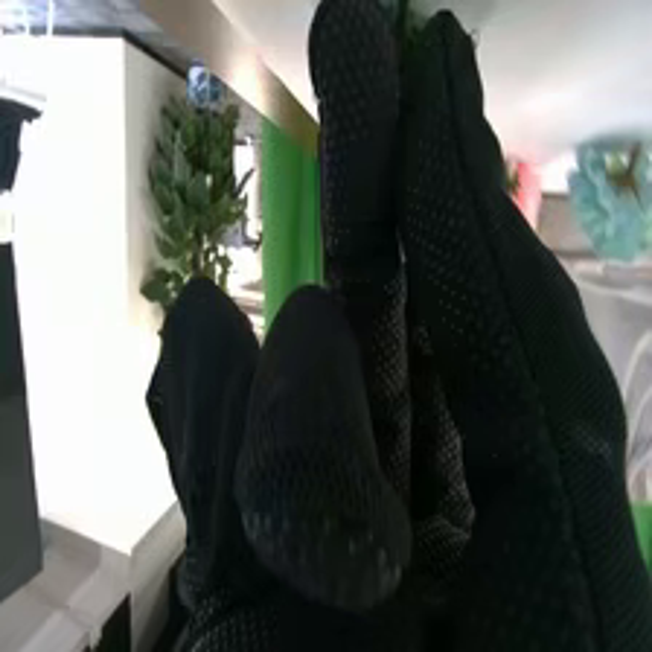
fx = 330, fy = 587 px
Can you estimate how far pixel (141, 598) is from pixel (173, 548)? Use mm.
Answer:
238 mm
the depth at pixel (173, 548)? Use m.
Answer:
2.160 m
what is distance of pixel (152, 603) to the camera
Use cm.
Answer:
203.7 cm
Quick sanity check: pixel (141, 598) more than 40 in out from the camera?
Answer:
yep
